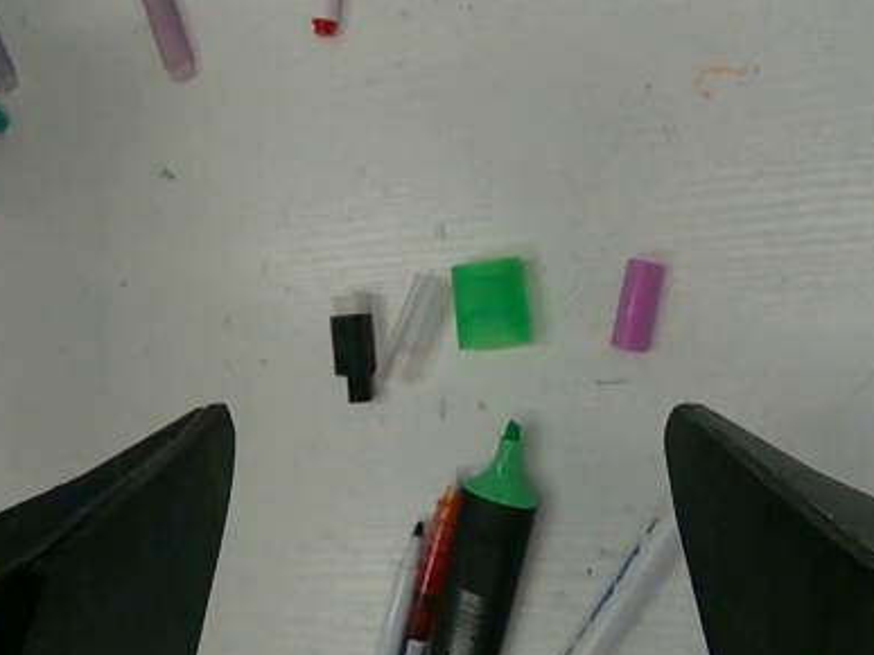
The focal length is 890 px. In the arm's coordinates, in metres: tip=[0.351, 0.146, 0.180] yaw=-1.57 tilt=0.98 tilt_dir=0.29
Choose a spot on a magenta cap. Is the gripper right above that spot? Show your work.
Magenta cap: pixel (635, 315)
Spot straight below the gripper: (643, 353)
Error right in the picture: about -0.002 m
Error up in the picture: about 0.013 m
Picture right, in the arm's axes = (cos(yaw), sin(yaw)) = (cos(-1.57), sin(-1.57)) = (0.001, -1.000)
Picture up, in the arm's axes = (-sin(yaw), cos(yaw)) = (1.000, 0.001)
Move = error right * picture right + error up * picture up = -0.002 * (0.001, -1.000) + 0.013 * (1.000, 0.001) = (0.013, 0.002) m
New position = tip + move = (0.351, 0.146) + (0.013, 0.002) = (0.364, 0.148) m
Distance to move = sqrt(0.013^2 + 0.002^2) = 0.013 m
Lined up (within 0.02 m)? 0.013 < 0.02, so yes
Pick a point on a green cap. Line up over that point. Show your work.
Green cap: pixel (491, 290)
Spot straight below the gripper: (643, 353)
Error right in the picture: about -0.052 m
Error up in the picture: about 0.021 m
Picture right, in the arm's axes = (cos(yaw), sin(yaw)) = (cos(-1.57), sin(-1.57)) = (0.001, -1.000)
Picture up, in the arm's axes = (-sin(yaw), cos(yaw)) = (1.000, 0.001)
Move = error right * picture right + error up * picture up = -0.052 * (0.001, -1.000) + 0.021 * (1.000, 0.001) = (0.021, 0.052) m
New position = tip + move = (0.351, 0.146) + (0.021, 0.052) = (0.372, 0.198) m
Distance to move = sqrt(0.021^2 + 0.052^2) = 0.056 m
Lined up already (within 0.02 m)? 0.056 >= 0.02, so no
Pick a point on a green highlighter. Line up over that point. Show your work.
Green highlighter: pixel (495, 500)
Spot straight below the gripper: (643, 353)
Error right in the picture: about -0.049 m
Error up in the picture: about -0.051 m
Picture right, in the arm's axes = (cos(yaw), sin(yaw)) = (cos(-1.57), sin(-1.57)) = (0.001, -1.000)
Picture up, in the arm's axes = (-sin(yaw), cos(yaw)) = (1.000, 0.001)
Move = error right * picture right + error up * picture up = -0.049 * (0.001, -1.000) + (-0.051) * (1.000, 0.001) = (-0.051, 0.049) m
New position = tip + move = (0.351, 0.146) + (-0.051, 0.049) = (0.300, 0.195) m
Distance to move = sqrt((-0.051)^2 + 0.049^2) = 0.071 m
Lined up already (within 0.02 m)? 0.071 >= 0.02, so no
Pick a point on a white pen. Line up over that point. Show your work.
White pen: pixel (396, 617)
Spot straight below the gripper: (643, 353)
Error right in the picture: about -0.093 m
Error up in the picture: about -0.101 m
Picture right, in the arm's axes = (cos(yaw), sin(yaw)) = (cos(-1.57), sin(-1.57)) = (0.001, -1.000)
Picture up, in the arm's axes = (-sin(yaw), cos(yaw)) = (1.000, 0.001)
Move = error right * picture right + error up * picture up = -0.093 * (0.001, -1.000) + (-0.101) * (1.000, 0.001) = (-0.101, 0.093) m
New position = tip + move = (0.351, 0.146) + (-0.101, 0.093) = (0.250, 0.239) m
Distance to move = sqrt((-0.101)^2 + 0.093^2) = 0.137 m
Lined up already (within 0.02 m)? 0.137 >= 0.02, so no
